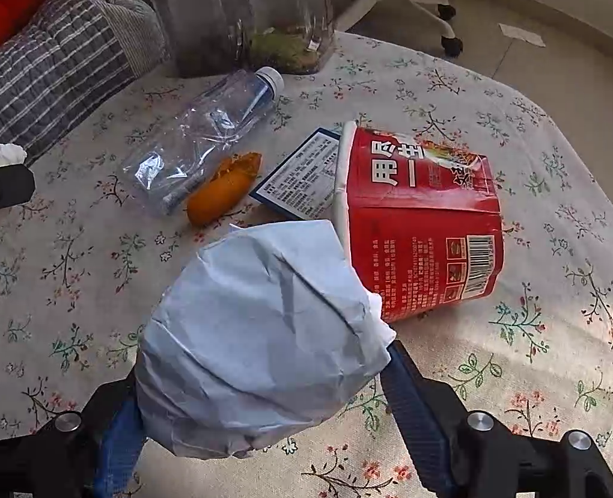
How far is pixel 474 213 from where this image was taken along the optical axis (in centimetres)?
17.3

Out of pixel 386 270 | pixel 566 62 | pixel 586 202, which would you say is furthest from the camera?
pixel 566 62

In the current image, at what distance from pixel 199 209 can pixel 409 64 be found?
30.4 cm

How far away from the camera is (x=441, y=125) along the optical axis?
0.325m

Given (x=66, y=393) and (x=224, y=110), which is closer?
(x=66, y=393)

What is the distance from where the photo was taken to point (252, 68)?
0.405 m

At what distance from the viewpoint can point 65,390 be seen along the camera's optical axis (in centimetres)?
20.7

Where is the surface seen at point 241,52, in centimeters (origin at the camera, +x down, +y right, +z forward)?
(-23.6, -7.4, 39.7)

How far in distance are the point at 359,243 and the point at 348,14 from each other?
97.4cm

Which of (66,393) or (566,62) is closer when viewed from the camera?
(66,393)

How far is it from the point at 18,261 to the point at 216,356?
318 mm

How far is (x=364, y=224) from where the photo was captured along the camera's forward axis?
0.575 ft

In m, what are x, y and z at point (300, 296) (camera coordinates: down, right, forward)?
(0.011, -0.001, 0.086)

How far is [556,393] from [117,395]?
23.2 cm

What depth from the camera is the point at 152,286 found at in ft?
0.823

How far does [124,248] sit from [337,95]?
249mm

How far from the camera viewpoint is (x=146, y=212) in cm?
29.3

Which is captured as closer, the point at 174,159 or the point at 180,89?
the point at 174,159

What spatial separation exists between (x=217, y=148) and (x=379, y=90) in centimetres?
18.2

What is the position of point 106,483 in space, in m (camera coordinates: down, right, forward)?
(0.048, -0.040, 0.057)

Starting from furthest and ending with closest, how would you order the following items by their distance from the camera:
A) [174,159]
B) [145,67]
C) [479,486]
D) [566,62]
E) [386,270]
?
[566,62]
[145,67]
[174,159]
[386,270]
[479,486]

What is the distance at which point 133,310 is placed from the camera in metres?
0.241

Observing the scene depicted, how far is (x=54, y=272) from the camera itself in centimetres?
26.4
